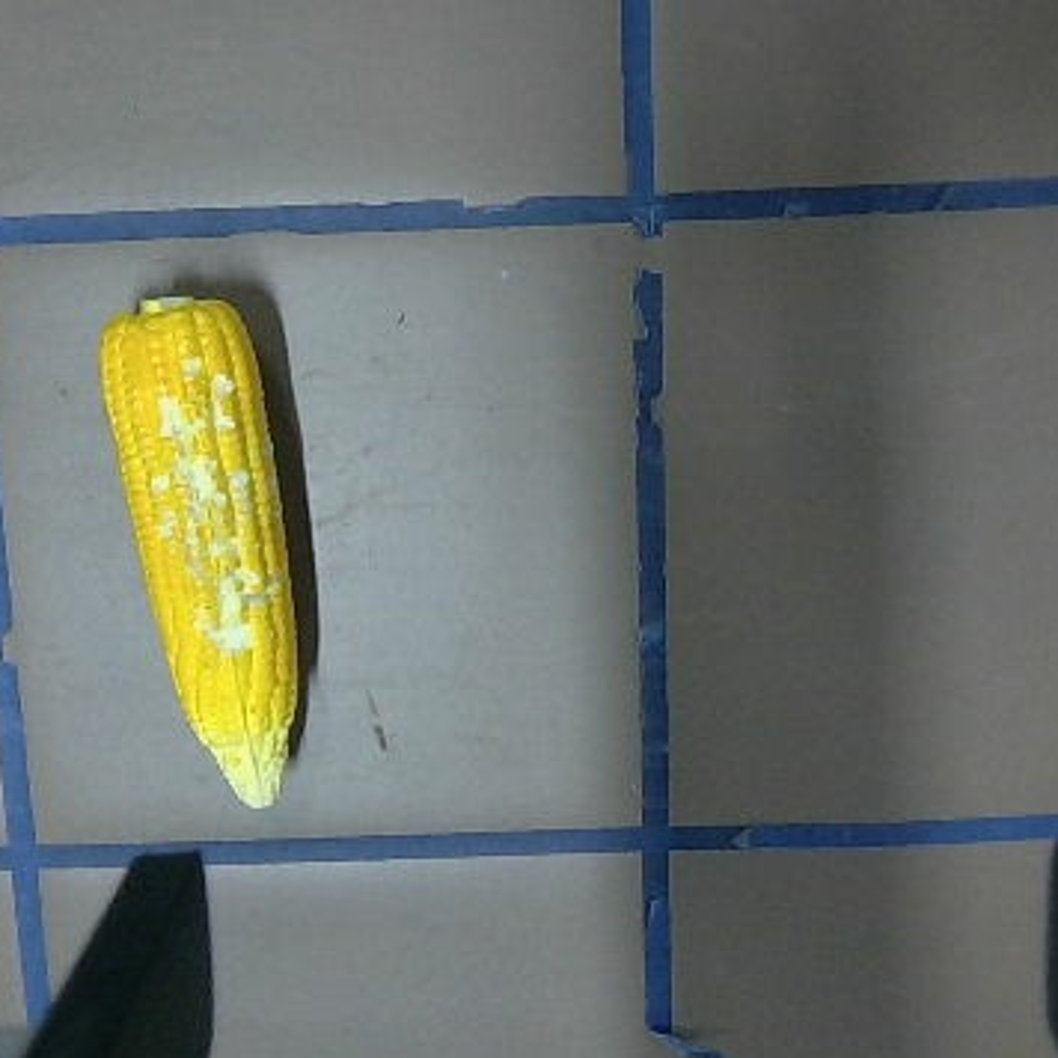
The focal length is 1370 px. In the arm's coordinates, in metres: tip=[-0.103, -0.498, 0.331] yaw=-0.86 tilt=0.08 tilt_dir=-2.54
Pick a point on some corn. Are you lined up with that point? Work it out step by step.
Corn: at (176, 364)
Where the gripper would land: (553, 376)
Gap right in the image ≈ -0.125 m
Gap up in the image ≈ 0.011 m
Image right, in the arm's axes = (cos(yaw), sin(yaw)) = (cos(-0.86), sin(-0.86)) = (0.652, -0.758)
Image up, in the arm's axes = (-sin(yaw), cos(yaw)) = (0.758, 0.652)
Move = gap right × image right + gap up × image up = -0.125 × (0.652, -0.758) + 0.011 × (0.758, 0.652) = (-0.073, 0.102) m
Target = tip + move = (-0.103, -0.498) + (-0.073, 0.102) = (-0.176, -0.396) m
Length of the move = √((-0.073)² + 0.102²) = 0.125 m
Lined up (within 0.02 m)? 0.125 ≥ 0.02, so no
